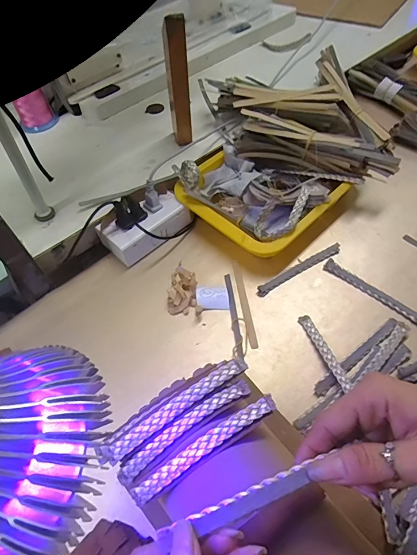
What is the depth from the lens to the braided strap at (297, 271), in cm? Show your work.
Edges: (257, 294), (339, 246)
Real size parallel to the image plane ≈ 12.9 cm
Apparent size = √((339 - 257)² + (294 - 246)²) = 95 px
Focal length ≈ 370 px
Depth = focal length × real size / apparent size = 370 × 12.9 / 95 = 50.2 cm
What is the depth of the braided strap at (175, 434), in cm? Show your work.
Edges: (119, 480), (244, 382)
Real size parallel to the image plane ≈ 12.7 cm
Apparent size = √((244 - 119)² + (480 - 382)²) = 159 px
Depth = focal length × real size / apparent size = 370 × 12.7 / 159 = 29.6 cm
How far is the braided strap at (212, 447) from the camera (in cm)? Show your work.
Edges: (134, 498), (272, 400)
Real size parallel to the image plane ≈ 13.1 cm
Apparent size = √((272 - 134)² + (498 - 400)²) = 169 px
Depth = focal length × real size / apparent size = 370 × 13.1 / 169 = 28.7 cm
